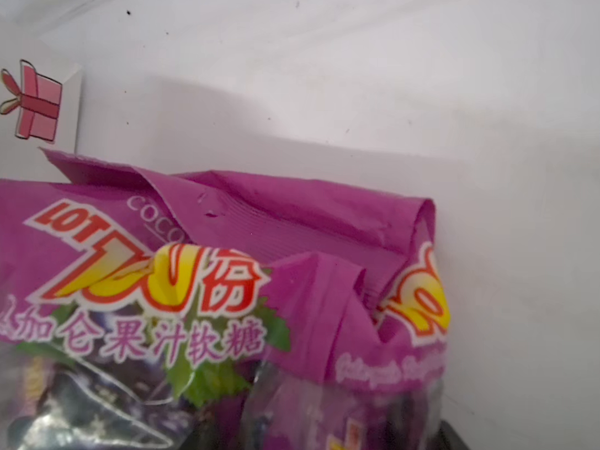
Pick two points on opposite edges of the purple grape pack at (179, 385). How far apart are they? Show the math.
Real size ~ 9.7 cm
Opposite edges: (21, 369), (438, 413)
Apparent size = sqrt((438 - 21)**2 + (413 - 369)**2) = 419 px
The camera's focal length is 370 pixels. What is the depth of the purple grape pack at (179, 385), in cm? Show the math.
Distance from the camera = focal length * real size / apparent size = 370 * 9.7 / 419 = 8.6 cm
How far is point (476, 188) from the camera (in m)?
0.11
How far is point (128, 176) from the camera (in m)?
0.12
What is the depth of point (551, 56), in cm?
10.2
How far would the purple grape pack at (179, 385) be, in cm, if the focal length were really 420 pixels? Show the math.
Distance from the camera = focal length * real size / apparent size = 420 * 9.7 / 419 = 9.7 cm
